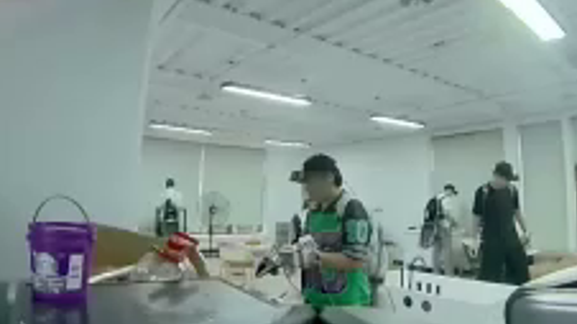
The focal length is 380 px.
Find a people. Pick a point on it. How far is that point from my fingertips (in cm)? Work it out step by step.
Where the fingertips would meet: pixel (332, 298), depth ≈ 11.0 cm
People: pixel (338, 233), depth ≈ 198.6 cm
Ahead = object depth - fingertip depth = 198.6 - 11.0 = 187.6 cm
Right of the fingertips ≈ 16.0 cm
Down from the fingertips ≈ 53.9 cm
Total distance = sqrt(ahead^2 + right^2 + down^2) = sqrt(187.6^2 + 16.0^2 + 53.9^2) = 195.8 cm
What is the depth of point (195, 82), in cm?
456.8
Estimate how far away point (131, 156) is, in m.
2.004
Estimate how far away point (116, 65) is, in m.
1.973
